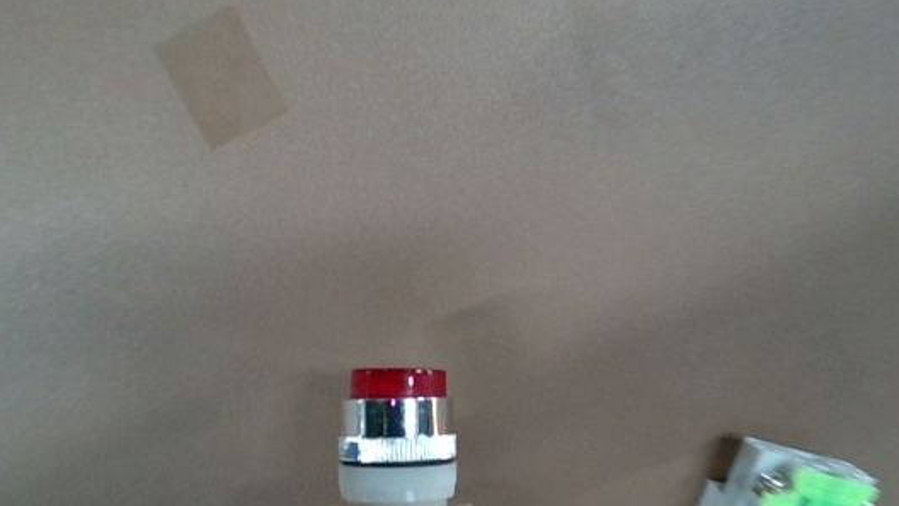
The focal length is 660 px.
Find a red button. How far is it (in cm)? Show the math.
Position in the image: (372, 384)
Edge pixels: (351, 383), (445, 383)
Span in the image = 445 - 351 = 94 px
Actual span: about 2.3 cm
Depth = focal length * actual span / span in the image = 660 * 2.3 / 94 = 16.1 cm
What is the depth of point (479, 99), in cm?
17.8
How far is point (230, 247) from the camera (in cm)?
18.5
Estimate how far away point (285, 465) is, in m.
0.202
